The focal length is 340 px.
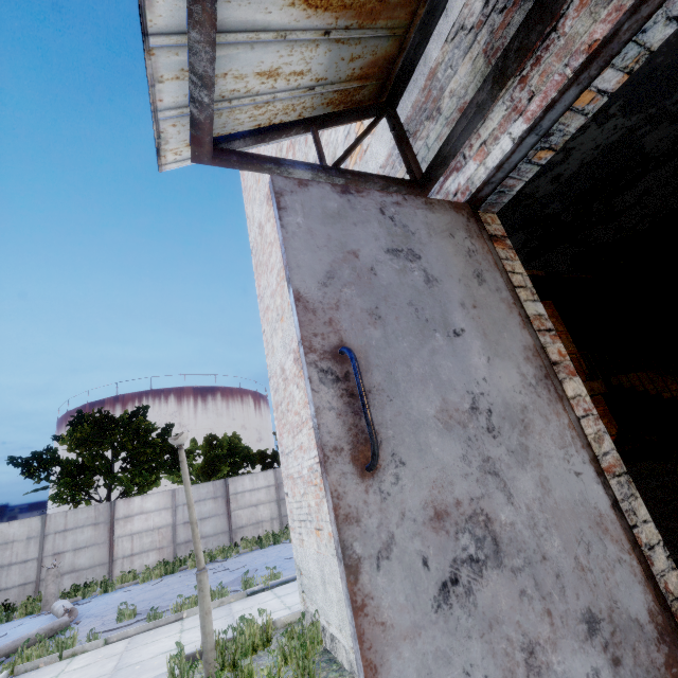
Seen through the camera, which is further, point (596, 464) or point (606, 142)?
point (606, 142)

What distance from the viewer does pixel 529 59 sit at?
1622mm

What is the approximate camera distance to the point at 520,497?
1245mm

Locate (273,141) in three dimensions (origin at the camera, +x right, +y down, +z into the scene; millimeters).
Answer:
(-414, -1256, 2154)

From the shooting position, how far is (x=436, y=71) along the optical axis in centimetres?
220

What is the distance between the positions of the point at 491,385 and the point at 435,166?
146 cm

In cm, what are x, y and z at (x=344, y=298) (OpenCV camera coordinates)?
(2, -16, 137)

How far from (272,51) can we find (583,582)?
2592 millimetres

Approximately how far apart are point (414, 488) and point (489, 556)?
0.32 metres

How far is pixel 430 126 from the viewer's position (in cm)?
228

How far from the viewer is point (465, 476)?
1205 millimetres

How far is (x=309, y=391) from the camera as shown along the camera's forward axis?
1.16m

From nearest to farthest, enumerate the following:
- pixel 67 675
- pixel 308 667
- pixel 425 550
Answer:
1. pixel 425 550
2. pixel 308 667
3. pixel 67 675

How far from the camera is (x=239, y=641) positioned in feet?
16.4

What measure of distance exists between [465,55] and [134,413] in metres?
27.4

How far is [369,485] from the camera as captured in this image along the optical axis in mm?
1072

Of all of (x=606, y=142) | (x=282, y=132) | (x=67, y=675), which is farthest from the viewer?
(x=67, y=675)

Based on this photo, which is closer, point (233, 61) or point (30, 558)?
point (233, 61)

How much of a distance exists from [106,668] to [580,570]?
8344mm

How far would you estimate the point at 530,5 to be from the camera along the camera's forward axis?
1605 millimetres

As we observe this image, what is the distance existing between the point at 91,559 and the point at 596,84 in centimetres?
2385

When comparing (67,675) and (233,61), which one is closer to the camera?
(233,61)

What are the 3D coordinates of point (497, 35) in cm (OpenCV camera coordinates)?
(83, -159, 178)
